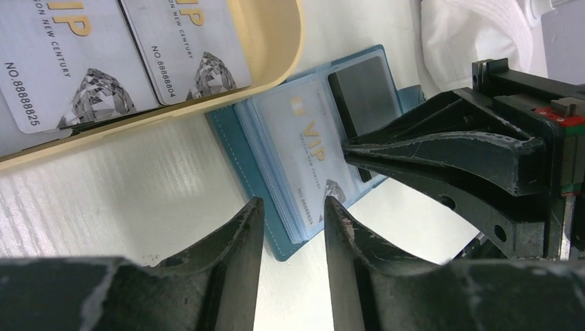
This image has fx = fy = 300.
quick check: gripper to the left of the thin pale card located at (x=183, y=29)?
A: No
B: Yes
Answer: A
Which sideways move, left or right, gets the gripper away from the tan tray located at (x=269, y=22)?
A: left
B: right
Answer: B
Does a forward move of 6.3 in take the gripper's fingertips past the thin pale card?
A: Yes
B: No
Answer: A
